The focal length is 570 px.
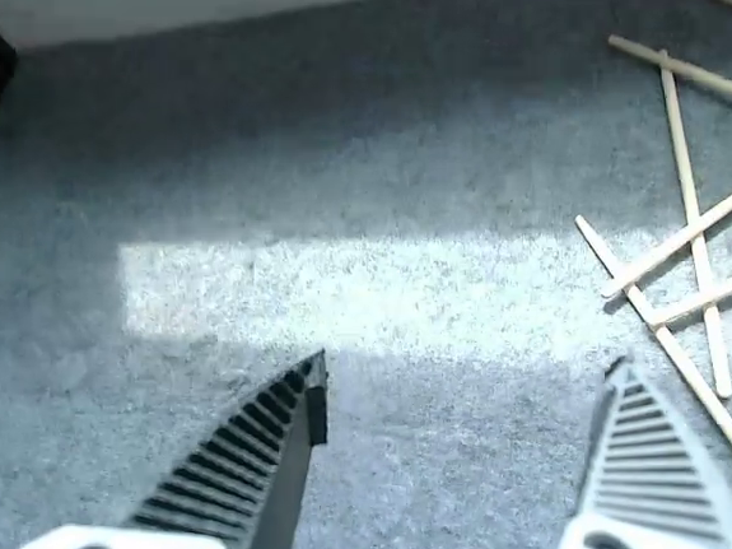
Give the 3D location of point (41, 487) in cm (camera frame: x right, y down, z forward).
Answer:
(-17.8, 11.7, 31.4)

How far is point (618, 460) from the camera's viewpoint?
0.092 metres

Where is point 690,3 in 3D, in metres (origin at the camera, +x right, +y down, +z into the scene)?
(0.185, -0.154, 0.331)

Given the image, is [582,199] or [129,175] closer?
[582,199]

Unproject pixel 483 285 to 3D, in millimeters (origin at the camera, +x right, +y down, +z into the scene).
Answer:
(59, 6, 292)

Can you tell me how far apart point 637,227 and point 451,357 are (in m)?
0.110

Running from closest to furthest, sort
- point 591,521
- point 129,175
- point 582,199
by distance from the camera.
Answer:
point 591,521
point 582,199
point 129,175

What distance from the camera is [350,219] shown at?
1.087 feet

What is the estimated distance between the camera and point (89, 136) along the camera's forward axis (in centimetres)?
42.7

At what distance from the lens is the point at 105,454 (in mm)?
312

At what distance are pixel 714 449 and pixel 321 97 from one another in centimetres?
29.1

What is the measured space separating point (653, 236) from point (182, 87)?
12.94 inches

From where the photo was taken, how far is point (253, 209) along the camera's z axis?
354 millimetres

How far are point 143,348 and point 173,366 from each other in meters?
0.025

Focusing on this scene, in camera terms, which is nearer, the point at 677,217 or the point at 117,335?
the point at 677,217

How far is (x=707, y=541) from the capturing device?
76mm

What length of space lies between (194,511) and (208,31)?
1.402 ft

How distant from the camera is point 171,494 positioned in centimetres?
9.0

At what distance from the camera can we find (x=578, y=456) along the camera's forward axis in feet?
0.810

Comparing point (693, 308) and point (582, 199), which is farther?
point (582, 199)

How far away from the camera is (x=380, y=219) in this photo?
32.6 cm

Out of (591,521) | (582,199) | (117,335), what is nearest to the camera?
(591,521)

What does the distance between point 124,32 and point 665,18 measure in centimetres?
38.6
